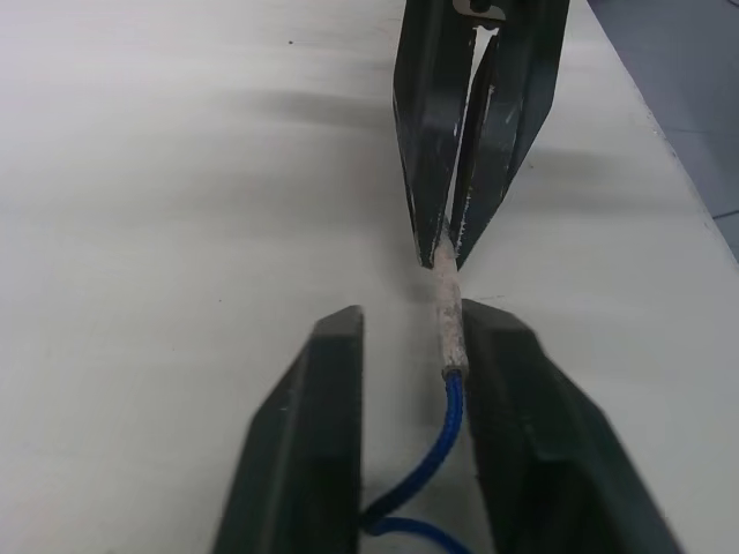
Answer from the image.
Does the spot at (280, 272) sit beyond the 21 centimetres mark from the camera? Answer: no
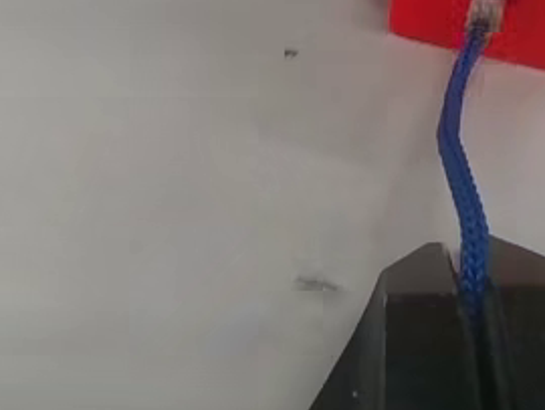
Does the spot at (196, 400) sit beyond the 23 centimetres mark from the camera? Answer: no
